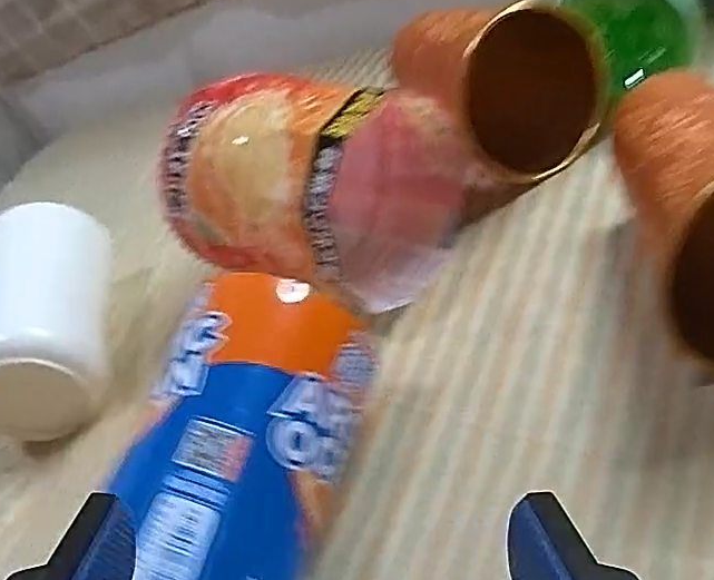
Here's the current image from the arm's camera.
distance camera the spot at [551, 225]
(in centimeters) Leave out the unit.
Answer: 25.6
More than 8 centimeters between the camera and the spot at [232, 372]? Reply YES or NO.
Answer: YES
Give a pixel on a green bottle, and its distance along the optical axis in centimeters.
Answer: [637, 9], 25.1 centimeters
